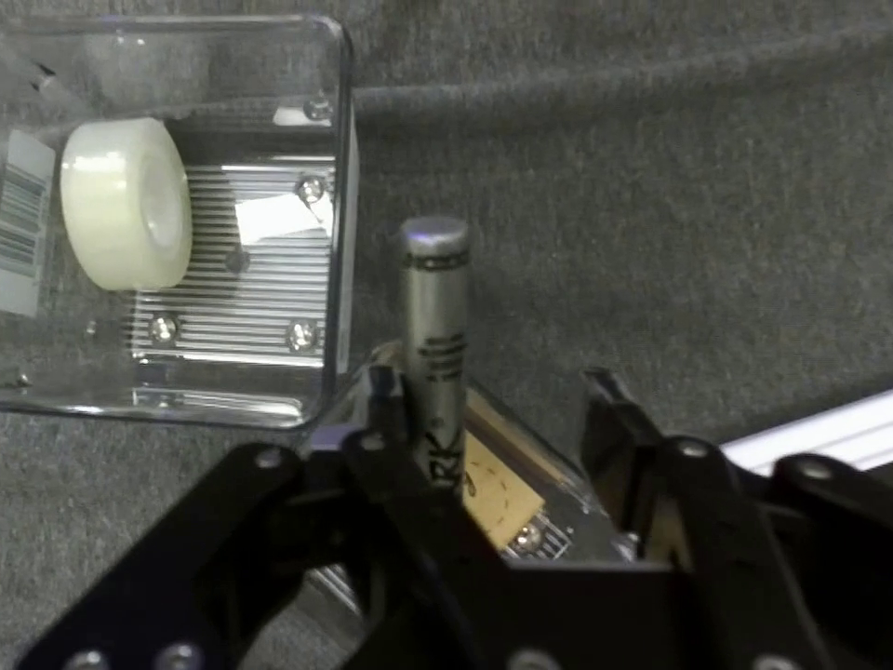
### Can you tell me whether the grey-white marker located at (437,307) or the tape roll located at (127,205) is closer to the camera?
grey-white marker

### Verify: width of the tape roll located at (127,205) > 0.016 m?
Yes

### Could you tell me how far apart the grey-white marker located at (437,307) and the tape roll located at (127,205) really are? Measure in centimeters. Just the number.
11

